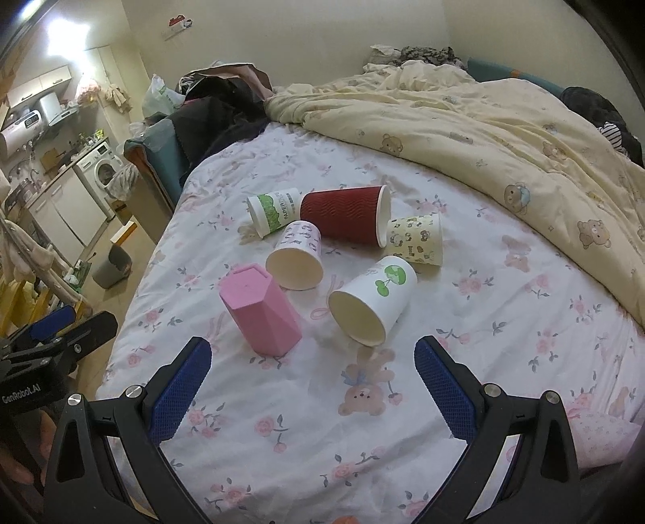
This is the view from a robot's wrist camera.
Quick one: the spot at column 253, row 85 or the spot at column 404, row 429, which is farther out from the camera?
spot at column 253, row 85

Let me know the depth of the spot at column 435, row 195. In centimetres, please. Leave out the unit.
36.8

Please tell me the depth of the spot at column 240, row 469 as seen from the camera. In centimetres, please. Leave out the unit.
17.2

